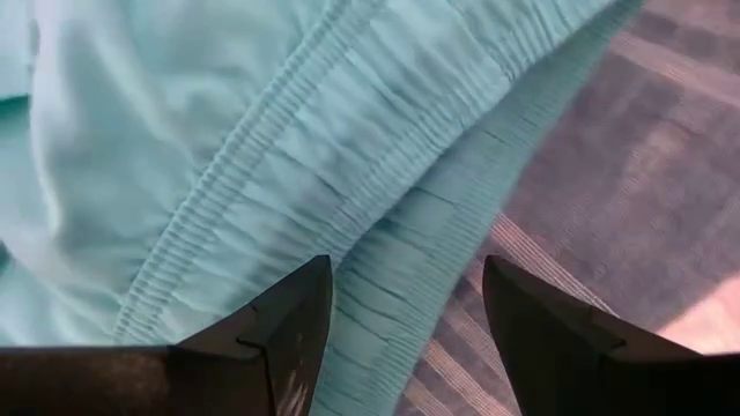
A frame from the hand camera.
Compared with the jaws, the turquoise garment at (x=243, y=136) is off to the left.
Along the gripper's pointing direction, the turquoise garment at (x=243, y=136) lies ahead of the fingertips by 12 millimetres.
